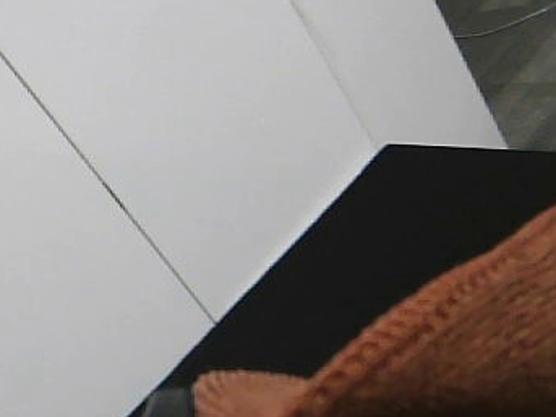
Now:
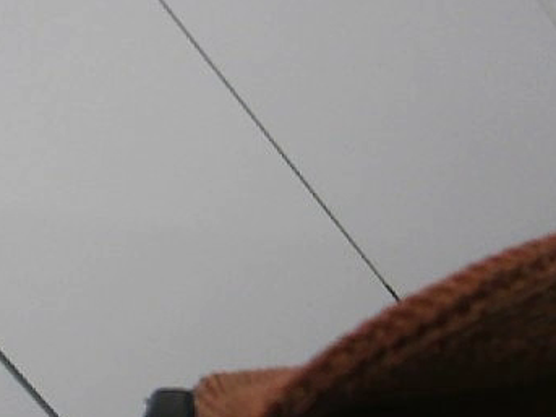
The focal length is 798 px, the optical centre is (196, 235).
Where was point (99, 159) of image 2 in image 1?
out of view
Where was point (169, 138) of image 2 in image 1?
out of view
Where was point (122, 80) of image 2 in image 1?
out of view
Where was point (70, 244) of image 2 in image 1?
out of view
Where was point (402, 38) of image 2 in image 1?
out of view
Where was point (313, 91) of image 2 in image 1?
[26, 5]
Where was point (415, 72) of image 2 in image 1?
out of view
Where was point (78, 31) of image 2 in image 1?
out of view
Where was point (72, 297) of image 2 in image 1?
out of view
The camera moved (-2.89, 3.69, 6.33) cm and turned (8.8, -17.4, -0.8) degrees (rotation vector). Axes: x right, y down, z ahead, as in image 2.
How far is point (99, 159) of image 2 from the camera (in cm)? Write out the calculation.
In image 1: out of view, so can't triangulate
Estimated depth ≈ 69.2 cm
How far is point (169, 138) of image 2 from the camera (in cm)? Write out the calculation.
In image 1: out of view, so can't triangulate
Estimated depth ≈ 71.3 cm
